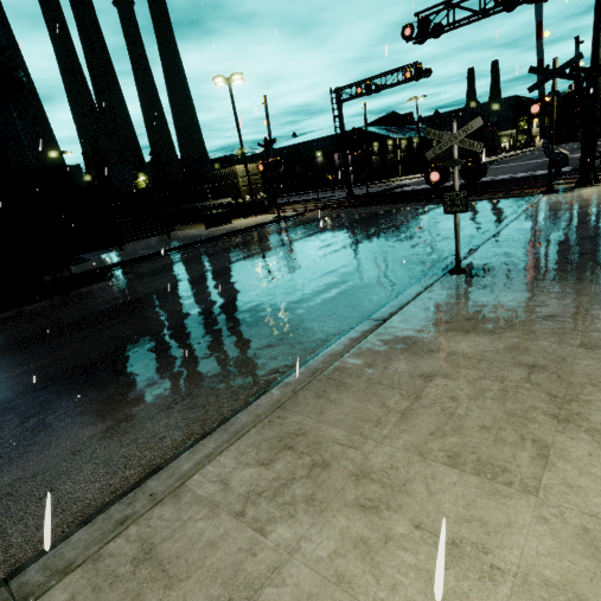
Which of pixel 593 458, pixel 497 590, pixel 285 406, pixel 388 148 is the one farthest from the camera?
pixel 388 148

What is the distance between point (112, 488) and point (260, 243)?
49.9ft

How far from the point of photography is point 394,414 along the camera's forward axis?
373 cm

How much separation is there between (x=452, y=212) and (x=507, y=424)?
5.12 meters

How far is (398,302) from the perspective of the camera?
6630 millimetres

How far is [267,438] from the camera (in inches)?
147

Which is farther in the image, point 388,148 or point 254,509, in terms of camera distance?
point 388,148

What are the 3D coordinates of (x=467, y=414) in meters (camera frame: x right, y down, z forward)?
(1.59, 1.08, 3.54)

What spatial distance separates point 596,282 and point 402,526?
5.68 metres

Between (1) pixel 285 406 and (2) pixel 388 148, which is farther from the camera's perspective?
(2) pixel 388 148

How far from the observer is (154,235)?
29.5 metres

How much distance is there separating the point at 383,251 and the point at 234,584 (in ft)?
35.1

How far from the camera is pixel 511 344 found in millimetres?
4636

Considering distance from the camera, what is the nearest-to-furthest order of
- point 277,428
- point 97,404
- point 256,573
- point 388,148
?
1. point 256,573
2. point 277,428
3. point 97,404
4. point 388,148

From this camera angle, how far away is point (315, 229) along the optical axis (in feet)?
65.1

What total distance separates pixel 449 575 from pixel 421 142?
8183 cm

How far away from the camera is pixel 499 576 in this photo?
213cm

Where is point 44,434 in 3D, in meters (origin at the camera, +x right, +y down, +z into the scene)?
(-3.38, 1.77, 5.04)

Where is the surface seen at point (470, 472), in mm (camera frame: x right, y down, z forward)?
(1319, 1339, 2885)

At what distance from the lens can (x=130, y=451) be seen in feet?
14.3

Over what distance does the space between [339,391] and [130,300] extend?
30.1ft

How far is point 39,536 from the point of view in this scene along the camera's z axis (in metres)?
3.39

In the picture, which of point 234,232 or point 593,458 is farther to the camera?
point 234,232
